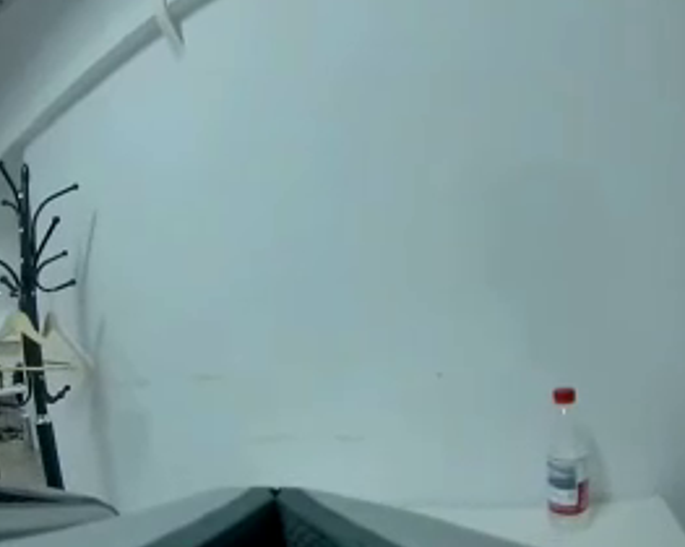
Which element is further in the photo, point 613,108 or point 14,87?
point 14,87

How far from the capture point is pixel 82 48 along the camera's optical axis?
1238mm

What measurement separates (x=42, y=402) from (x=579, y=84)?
5.073 feet

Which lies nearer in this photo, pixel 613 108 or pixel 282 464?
pixel 613 108

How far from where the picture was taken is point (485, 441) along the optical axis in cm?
69.5

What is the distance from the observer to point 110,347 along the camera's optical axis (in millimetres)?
1128

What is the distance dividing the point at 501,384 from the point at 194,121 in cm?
101.2

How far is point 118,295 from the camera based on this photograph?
1120 millimetres

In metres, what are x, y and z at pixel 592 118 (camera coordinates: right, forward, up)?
(0.465, 0.657, 0.282)

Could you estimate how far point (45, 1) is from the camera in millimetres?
1457

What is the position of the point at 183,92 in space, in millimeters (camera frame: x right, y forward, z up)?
(-463, 1057, 552)

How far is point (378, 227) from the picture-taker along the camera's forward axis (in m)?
0.804

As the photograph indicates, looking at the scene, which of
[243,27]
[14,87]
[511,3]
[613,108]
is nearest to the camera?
[613,108]

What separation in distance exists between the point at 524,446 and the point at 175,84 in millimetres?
1295

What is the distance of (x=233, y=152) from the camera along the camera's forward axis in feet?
3.165

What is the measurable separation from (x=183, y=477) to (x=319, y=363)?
0.572 metres

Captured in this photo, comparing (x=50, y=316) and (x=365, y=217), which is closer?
(x=365, y=217)

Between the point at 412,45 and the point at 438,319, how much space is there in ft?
1.904

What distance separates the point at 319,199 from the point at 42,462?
111.9cm

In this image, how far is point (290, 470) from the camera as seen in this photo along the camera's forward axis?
0.845 meters

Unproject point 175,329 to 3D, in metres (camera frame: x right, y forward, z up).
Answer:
(-0.457, 1.008, -0.155)

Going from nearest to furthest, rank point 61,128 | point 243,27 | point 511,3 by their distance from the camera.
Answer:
1. point 511,3
2. point 243,27
3. point 61,128

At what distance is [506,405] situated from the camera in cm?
68.7
